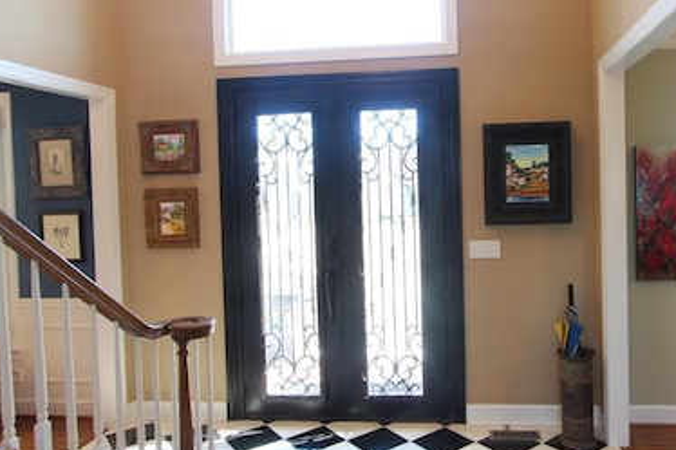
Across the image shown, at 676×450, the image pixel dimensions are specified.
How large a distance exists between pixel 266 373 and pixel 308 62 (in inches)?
84.5

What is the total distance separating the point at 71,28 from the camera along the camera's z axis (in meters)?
3.28

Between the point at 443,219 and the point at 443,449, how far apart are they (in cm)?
141

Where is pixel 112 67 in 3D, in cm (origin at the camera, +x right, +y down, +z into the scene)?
(-146, -108, 359)

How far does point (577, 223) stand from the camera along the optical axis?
287cm

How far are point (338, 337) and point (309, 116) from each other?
1.51 meters

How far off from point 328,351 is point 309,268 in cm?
58

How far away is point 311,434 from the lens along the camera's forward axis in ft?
10.6

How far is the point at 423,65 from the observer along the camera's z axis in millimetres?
3055

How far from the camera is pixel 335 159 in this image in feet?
10.7

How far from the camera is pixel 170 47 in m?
3.54

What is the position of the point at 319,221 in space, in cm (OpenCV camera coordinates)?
(-9, -3, 331)

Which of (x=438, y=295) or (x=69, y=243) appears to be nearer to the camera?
(x=438, y=295)

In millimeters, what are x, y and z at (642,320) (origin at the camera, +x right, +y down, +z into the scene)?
(2058, 654, 2880)

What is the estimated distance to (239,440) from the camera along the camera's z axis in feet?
10.7

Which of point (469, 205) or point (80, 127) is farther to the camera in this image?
point (80, 127)

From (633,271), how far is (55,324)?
417 centimetres

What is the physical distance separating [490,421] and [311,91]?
8.25 feet

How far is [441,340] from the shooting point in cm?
314

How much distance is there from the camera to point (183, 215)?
11.6 ft

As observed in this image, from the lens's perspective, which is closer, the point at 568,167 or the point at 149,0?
the point at 568,167
